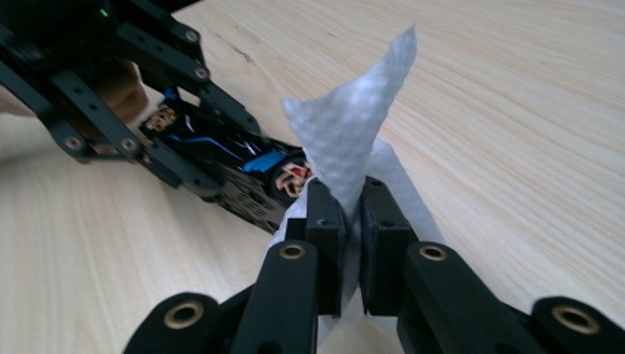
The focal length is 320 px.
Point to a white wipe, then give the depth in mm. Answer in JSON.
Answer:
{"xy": [354, 124], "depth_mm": 86}

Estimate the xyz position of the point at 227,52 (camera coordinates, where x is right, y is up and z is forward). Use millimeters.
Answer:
(-89, 131, 336)

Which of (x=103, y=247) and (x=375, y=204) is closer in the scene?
(x=375, y=204)

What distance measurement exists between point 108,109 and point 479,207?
0.20 metres

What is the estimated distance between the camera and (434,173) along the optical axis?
0.20 meters

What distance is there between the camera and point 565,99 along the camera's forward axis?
21.3 cm

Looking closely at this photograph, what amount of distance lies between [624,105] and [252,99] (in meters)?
0.26

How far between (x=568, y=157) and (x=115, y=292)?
273 millimetres

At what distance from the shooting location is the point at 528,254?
156 mm

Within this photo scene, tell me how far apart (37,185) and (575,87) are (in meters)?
0.41

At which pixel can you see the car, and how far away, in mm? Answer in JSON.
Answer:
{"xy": [238, 157], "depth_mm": 157}

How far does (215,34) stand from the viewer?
14.49 inches

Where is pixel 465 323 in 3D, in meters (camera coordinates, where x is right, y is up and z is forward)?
(0.023, -0.023, 0.049)

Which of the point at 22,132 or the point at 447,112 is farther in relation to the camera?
the point at 22,132

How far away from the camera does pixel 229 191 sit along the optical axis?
0.17m

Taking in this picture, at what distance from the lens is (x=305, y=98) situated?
264 mm

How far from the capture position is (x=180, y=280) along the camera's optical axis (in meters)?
0.18

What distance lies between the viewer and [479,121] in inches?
8.42

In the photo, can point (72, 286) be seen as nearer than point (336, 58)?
Yes
